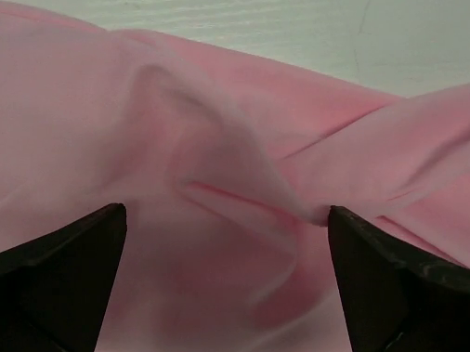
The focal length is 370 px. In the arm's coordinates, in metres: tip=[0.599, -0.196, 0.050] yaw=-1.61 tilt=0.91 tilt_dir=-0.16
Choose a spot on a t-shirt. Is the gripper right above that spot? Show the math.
T-shirt: at (208, 132)
Going straight down, the gripper lands at: (220, 209)
Offset right in the image ~ -0.006 m
Offset up in the image ~ 0.035 m
Image right, in the arm's axes = (cos(yaw), sin(yaw)) = (cos(-1.61), sin(-1.61)) = (-0.039, -0.999)
Image up, in the arm's axes = (-sin(yaw), cos(yaw)) = (0.999, -0.039)
Move = offset right * image right + offset up * image up = -0.006 * (-0.039, -0.999) + 0.035 * (0.999, -0.039) = (0.035, 0.005) m
Goal = tip + move = (0.599, -0.196) + (0.035, 0.005) = (0.634, -0.191) m
Length of the move = sqrt(0.035**2 + 0.005**2) = 0.035 m
Lined up (within 0.02 m)? 0.035 >= 0.02, so no
